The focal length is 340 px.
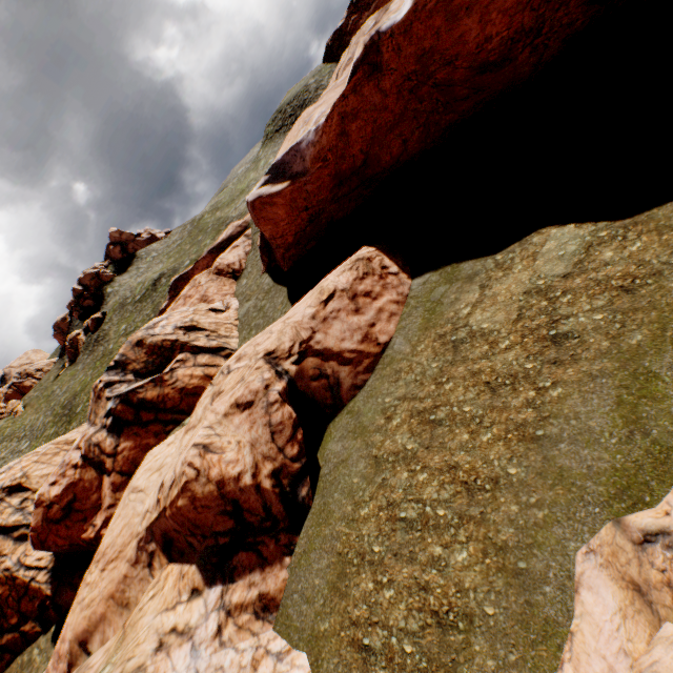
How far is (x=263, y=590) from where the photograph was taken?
10.4 m

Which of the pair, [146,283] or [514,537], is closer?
[514,537]

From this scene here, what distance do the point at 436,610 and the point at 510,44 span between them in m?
21.2

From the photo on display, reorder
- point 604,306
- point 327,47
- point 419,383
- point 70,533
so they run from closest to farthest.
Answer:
1. point 604,306
2. point 419,383
3. point 70,533
4. point 327,47

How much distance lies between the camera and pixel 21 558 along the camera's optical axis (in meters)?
20.8

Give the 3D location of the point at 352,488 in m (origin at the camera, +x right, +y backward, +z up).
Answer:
(0.54, -11.08, -5.00)

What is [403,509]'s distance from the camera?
9.64m

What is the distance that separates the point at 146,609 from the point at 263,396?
782 centimetres

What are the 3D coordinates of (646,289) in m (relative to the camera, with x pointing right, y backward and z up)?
(7.94, -8.62, 1.20)

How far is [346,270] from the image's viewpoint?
15992mm

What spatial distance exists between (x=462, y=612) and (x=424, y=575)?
1.08m

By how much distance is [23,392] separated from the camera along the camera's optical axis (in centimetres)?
6494

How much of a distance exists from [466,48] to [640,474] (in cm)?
1747

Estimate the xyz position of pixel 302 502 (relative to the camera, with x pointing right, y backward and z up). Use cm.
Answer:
(-118, -1160, -571)

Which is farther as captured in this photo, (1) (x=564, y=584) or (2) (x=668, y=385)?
(2) (x=668, y=385)

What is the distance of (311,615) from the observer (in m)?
9.48

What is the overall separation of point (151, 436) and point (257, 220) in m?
15.1

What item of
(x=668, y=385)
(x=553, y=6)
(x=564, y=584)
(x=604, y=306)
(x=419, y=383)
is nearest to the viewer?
(x=564, y=584)

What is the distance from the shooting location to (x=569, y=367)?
350 inches

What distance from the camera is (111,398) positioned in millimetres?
21094

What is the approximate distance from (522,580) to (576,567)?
3.71 feet

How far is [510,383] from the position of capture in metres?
9.72

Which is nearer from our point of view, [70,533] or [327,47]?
[70,533]
